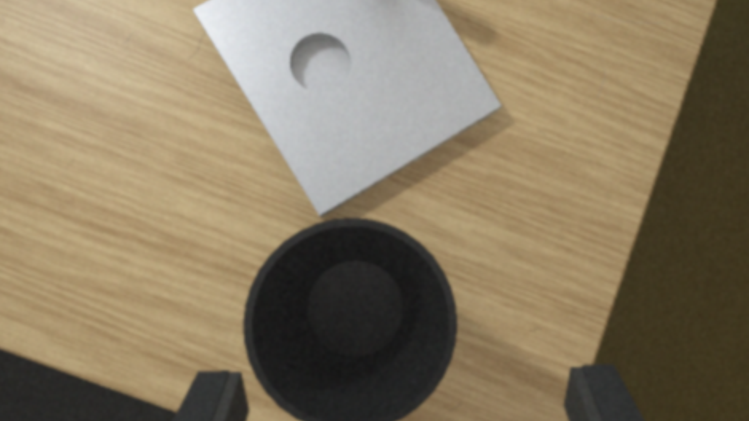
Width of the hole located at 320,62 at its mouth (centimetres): 3
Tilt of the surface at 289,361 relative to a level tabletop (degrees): 82
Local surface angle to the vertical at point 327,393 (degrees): 8
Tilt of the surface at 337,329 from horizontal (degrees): 0
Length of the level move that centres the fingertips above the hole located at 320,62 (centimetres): 13
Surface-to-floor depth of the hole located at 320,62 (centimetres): 1
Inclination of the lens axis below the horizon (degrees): 84
